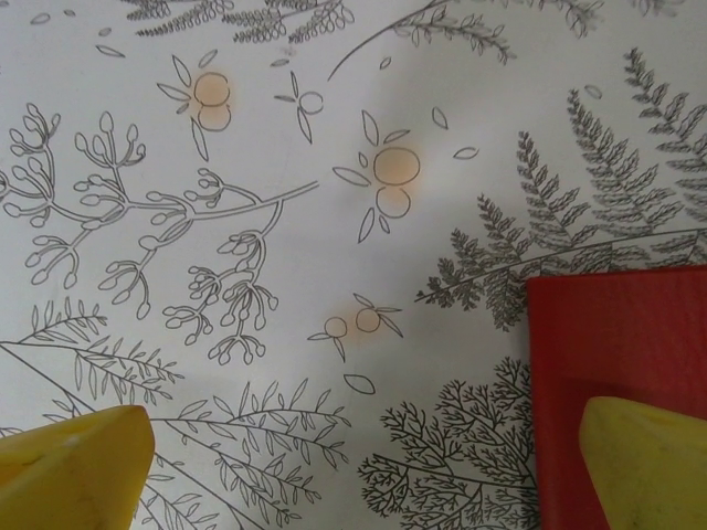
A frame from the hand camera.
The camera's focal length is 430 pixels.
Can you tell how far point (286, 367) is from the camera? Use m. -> 0.12m
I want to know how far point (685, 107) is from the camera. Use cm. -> 12cm
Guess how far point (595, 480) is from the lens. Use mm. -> 89mm
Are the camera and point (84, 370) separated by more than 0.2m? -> nope
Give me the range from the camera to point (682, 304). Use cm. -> 10cm
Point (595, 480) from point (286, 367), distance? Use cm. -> 8cm
